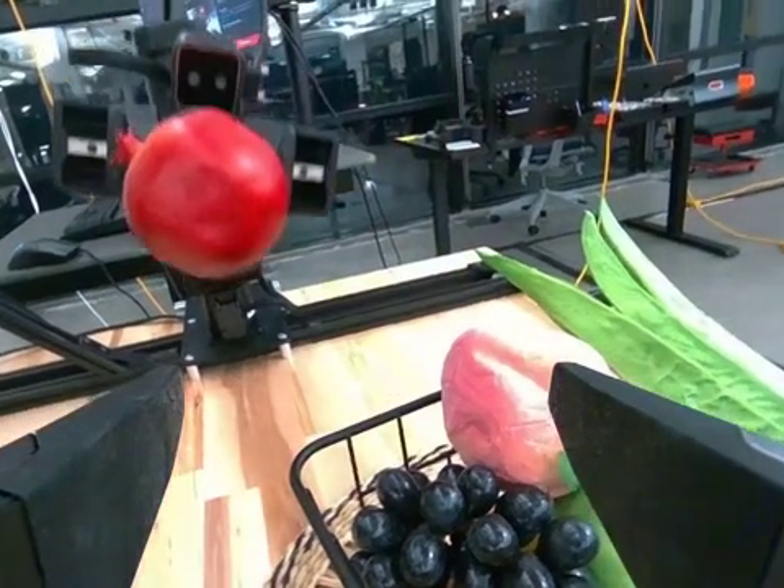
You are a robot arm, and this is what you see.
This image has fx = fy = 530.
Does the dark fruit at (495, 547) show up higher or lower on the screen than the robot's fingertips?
In the image, the dark fruit at (495, 547) appears lower than the robot's fingertips.
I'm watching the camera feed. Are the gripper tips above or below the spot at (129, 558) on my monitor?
In the picture, the gripper tips are above the spot at (129, 558).
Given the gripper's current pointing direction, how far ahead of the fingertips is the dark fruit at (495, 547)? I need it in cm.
The dark fruit at (495, 547) is 4.4 centimeters ahead.
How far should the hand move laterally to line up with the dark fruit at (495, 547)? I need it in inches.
That's 1.9 inches right.
